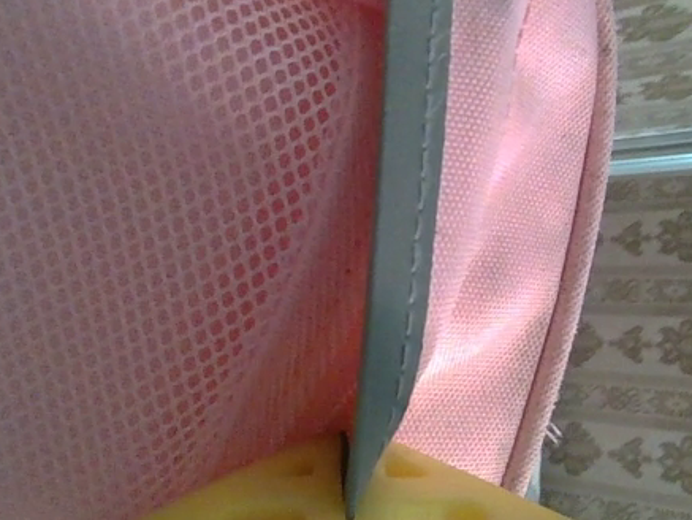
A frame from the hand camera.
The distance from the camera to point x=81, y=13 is 3.2 inches.
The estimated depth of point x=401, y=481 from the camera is 3.0 inches.
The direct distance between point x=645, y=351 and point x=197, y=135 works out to 32.7 inches.
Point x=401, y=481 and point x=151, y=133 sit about 2.3 inches from each other.
